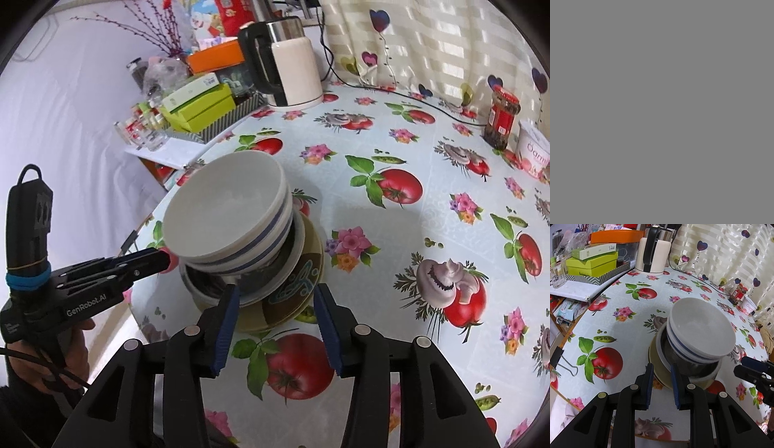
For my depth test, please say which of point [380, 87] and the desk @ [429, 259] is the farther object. point [380, 87]
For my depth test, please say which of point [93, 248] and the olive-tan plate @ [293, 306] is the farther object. point [93, 248]
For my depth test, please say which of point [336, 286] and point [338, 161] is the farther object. point [338, 161]
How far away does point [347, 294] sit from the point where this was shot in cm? 19.8 cm
